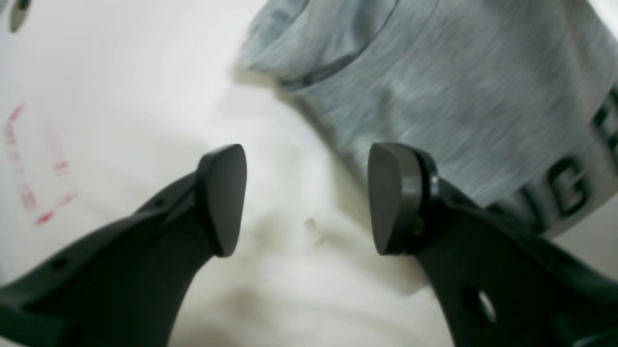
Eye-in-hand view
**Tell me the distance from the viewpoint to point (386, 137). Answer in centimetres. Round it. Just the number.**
20

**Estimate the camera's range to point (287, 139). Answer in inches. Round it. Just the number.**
9

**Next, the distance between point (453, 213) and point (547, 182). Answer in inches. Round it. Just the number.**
6

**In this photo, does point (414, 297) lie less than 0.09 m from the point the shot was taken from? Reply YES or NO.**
NO.

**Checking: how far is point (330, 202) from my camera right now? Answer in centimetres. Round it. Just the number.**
21

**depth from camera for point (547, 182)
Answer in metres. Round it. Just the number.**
0.17

